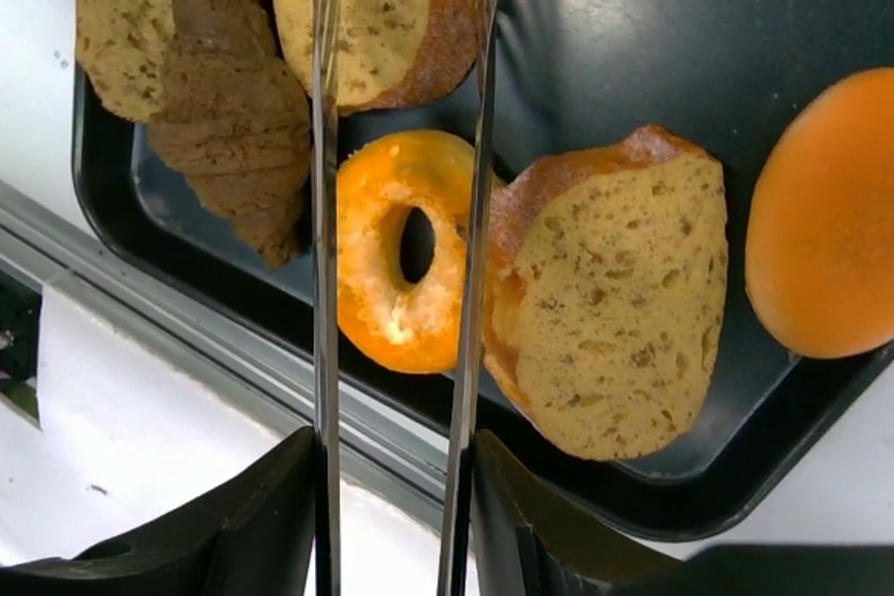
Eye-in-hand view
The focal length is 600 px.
Right now, the tray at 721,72 is 16.7 centimeters from the gripper tips.
Right now, the bagel at 401,322 is 10.2 centimeters from the gripper tips.
